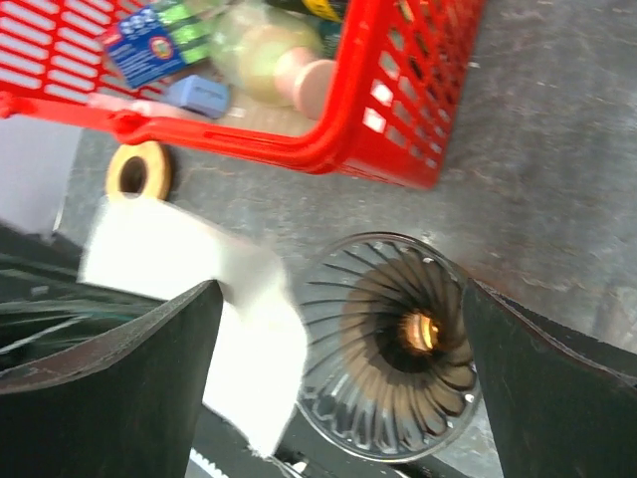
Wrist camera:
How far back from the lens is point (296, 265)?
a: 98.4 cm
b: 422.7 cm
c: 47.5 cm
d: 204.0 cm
c
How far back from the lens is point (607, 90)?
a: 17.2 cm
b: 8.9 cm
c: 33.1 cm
c
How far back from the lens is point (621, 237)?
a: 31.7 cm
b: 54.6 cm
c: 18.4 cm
a
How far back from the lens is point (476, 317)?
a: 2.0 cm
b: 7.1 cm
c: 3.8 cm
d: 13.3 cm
d
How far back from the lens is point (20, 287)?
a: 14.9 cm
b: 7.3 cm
a
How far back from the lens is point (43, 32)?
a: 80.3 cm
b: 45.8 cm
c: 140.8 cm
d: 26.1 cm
b
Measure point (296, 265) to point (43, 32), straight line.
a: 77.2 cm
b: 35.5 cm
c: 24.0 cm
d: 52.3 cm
b
